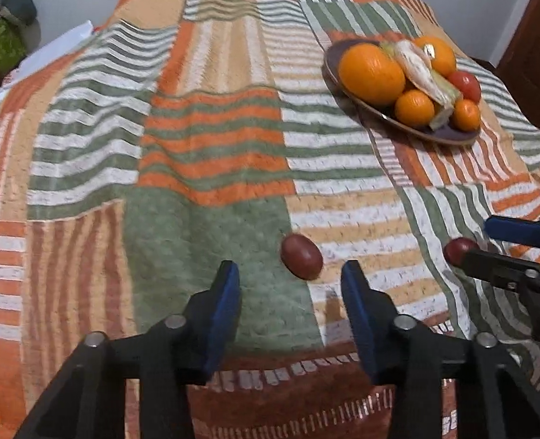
Q: From the camera, how far is the point at 287,287? Use inches. Format: JSON
A: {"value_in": 6.0}
Q: Which object, the point at 209,306 or the point at 51,258, has more distance to the camera? Format: JSON
A: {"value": "point at 51,258"}
Q: How far is the point at 371,93 away from the point at 376,317? Use inches. Format: JSON
A: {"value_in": 7.6}
Q: Between the point at 211,309 and the point at 129,17, what's the distance? Use inches. Format: JSON
A: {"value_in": 16.4}
Q: i need the depth for the point at 211,309
Use inches. Format: JSON
A: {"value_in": 3.5}
Q: Tell me how far into the scene the point at 371,93 sits, measured from the camera. Use inches. Format: JSON
A: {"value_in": 8.2}
